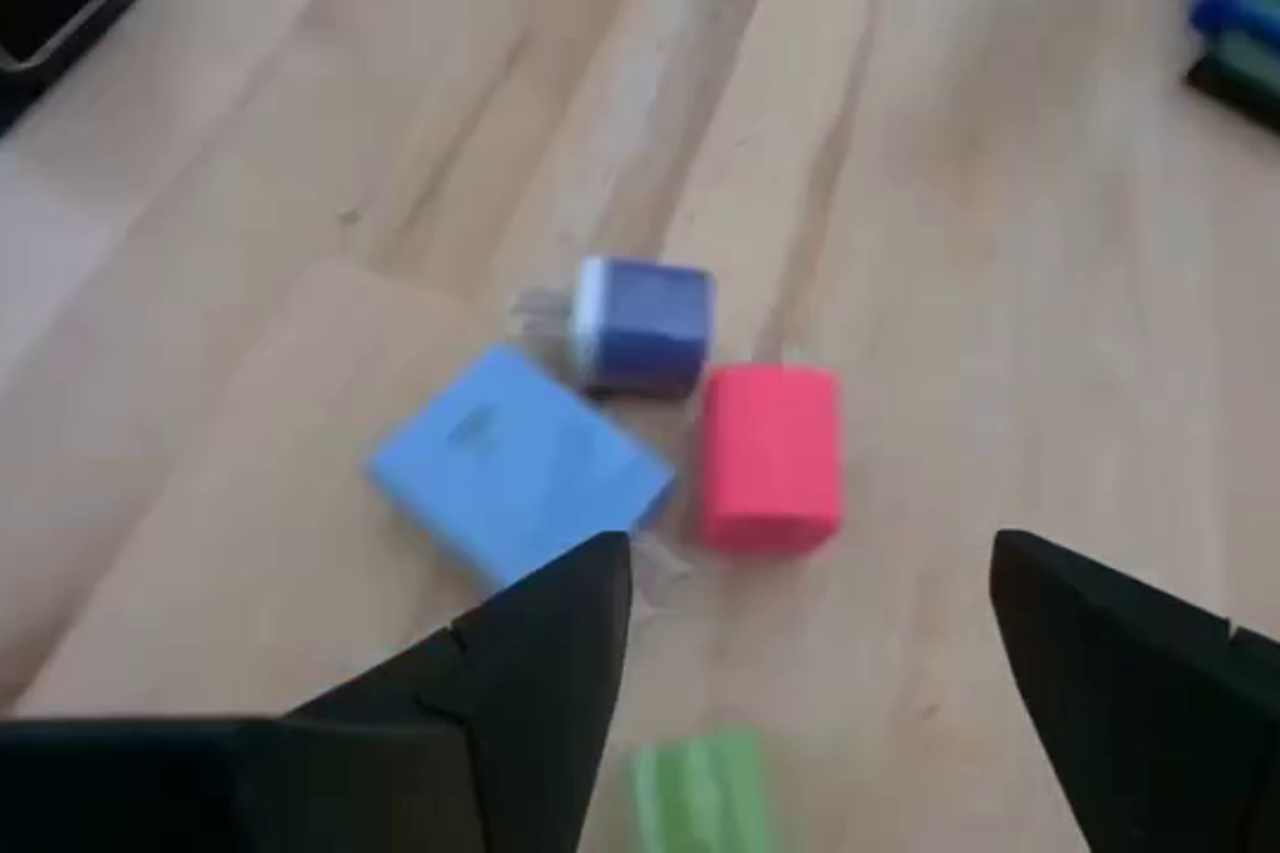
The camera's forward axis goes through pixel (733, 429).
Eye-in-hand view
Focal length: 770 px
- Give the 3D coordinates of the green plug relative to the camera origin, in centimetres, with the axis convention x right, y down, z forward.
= (-0.7, 7.0, 15.3)
